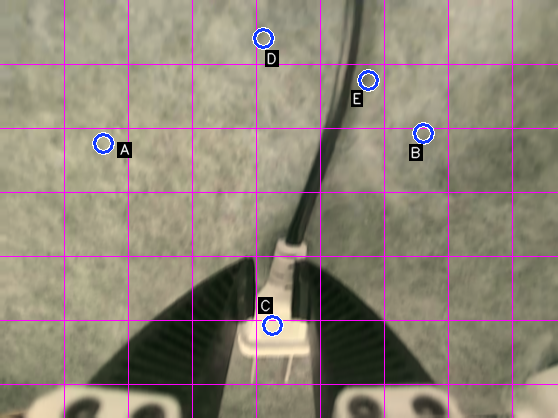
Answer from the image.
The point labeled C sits 126 mm from the camera.
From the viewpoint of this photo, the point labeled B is 104 mm away.
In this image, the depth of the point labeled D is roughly 94 mm.
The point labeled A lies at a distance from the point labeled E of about 73 mm.
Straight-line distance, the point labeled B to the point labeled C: 73 mm.
